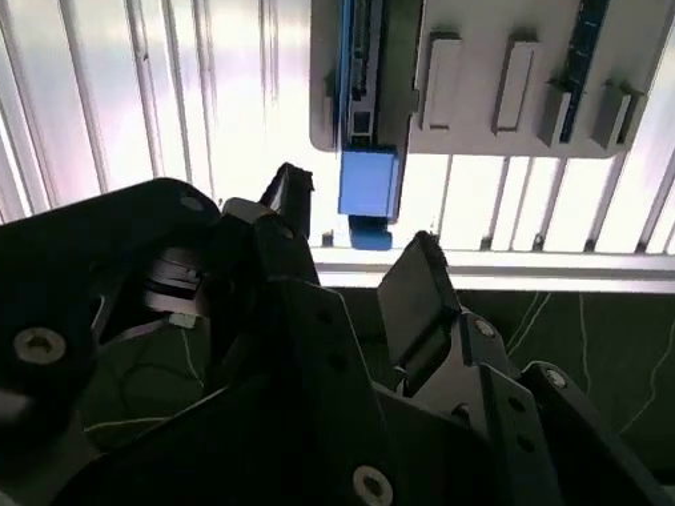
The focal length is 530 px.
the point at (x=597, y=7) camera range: 28.9 cm
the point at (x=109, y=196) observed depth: 9.7 cm
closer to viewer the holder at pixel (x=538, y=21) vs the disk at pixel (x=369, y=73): The disk
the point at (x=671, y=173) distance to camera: 37.5 cm
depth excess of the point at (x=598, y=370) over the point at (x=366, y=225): 140.4 cm
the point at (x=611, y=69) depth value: 32.5 cm
